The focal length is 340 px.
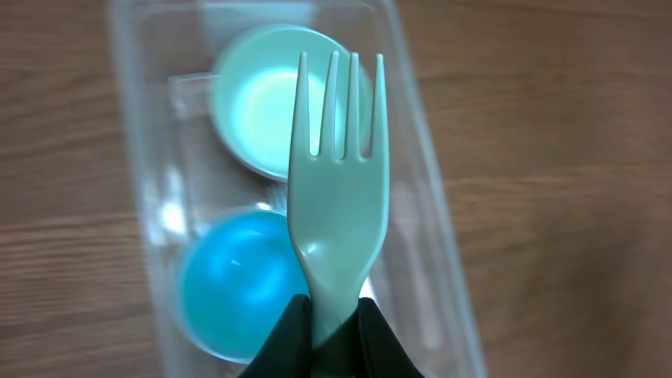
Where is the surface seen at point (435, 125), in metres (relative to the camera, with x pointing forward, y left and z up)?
(0.359, -0.103, 0.068)

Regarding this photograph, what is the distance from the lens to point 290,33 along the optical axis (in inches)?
10.31

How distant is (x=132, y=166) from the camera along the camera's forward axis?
0.28 meters

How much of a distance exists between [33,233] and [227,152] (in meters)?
0.15

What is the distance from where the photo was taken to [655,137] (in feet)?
1.45

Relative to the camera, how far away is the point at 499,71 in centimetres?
39.1

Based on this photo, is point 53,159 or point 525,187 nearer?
point 53,159

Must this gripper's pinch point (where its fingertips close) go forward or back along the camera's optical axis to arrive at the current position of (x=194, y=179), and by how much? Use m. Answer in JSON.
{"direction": "forward", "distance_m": 0.194}

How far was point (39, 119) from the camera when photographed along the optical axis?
26.6 centimetres

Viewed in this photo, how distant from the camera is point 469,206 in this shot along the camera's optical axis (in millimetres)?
355

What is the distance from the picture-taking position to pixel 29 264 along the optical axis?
251mm

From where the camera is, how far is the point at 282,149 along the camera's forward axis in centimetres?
29.2

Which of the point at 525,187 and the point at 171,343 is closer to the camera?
the point at 171,343

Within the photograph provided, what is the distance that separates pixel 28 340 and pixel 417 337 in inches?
12.16

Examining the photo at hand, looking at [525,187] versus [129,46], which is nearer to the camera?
[129,46]

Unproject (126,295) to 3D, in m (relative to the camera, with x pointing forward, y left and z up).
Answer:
(0.264, 0.165, -0.082)

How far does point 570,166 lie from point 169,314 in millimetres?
447

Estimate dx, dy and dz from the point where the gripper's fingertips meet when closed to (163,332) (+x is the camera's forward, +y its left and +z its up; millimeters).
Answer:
(171, 136, -78)

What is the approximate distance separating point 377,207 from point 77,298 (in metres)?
0.27

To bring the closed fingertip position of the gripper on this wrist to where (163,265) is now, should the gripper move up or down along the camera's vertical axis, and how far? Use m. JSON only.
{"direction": "down", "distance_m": 0.027}

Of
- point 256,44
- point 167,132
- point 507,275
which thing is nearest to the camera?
point 256,44

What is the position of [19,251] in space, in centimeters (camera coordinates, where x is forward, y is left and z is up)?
(25.0, 23.6, -4.5)

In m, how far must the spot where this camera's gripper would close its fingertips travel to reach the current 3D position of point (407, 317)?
0.25

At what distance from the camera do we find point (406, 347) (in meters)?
0.32

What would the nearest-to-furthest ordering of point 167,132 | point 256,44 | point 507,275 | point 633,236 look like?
point 256,44
point 167,132
point 507,275
point 633,236

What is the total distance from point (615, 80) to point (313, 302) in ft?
1.75

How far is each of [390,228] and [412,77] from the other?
162mm
